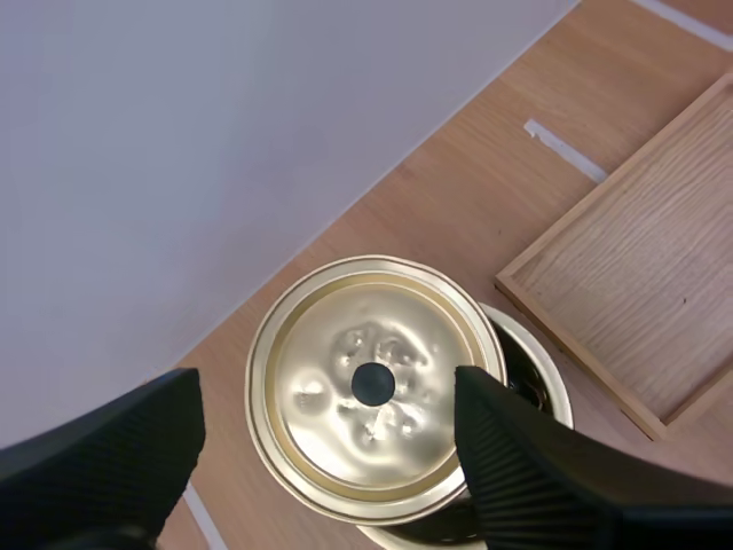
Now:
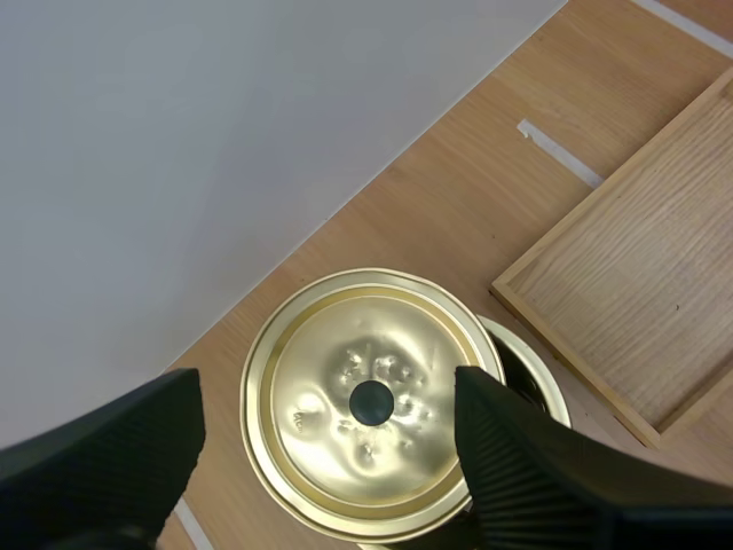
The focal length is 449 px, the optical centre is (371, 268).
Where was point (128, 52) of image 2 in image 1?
[147, 40]
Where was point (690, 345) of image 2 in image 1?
[697, 338]
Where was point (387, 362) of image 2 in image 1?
[389, 345]
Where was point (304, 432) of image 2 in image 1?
[306, 412]
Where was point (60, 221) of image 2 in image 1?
[82, 200]
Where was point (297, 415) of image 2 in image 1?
[300, 396]
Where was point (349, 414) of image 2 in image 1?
[351, 394]
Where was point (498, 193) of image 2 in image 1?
[505, 189]
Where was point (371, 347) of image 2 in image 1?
[373, 331]
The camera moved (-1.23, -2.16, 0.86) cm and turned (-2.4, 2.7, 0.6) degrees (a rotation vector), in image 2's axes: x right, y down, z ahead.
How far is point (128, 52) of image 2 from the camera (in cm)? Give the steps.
Same point in image 1: (147, 40)
Lens distortion: small
Corrected for the turn = (147, 40) rotated by (2.4, -2.7, -0.6) degrees = (112, 12)
Parallax in y = 12 - 52 = -40 px
Pixels from centre = 12 - 268 = -256 px
Depth = (focal length · move down - pixels from centre · move ahead) / parallax = (449 · (-2.16) - (-256) · 0.86) / (-40) = (-969.84 - (-220.16)) / (-40) = -749.68 / (-40) = 18.7 cm
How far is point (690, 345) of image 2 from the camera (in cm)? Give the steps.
Same point in image 1: (697, 338)
Lens distortion: small
Corrected for the turn = (697, 338) rotated by (2.4, -2.7, -0.6) degrees = (665, 314)
Parallax in y = 314 - 345 = -31 px
Pixels from centre = 314 - 268 = 46 px
Depth = (focal length · move down - pixels from centre · move ahead) / parallax = (449 · (-2.16) - 46 · 0.86) / (-31) = (-969.84 - 39.56) / (-31) = -1009.4 / (-31) = 32.6 cm
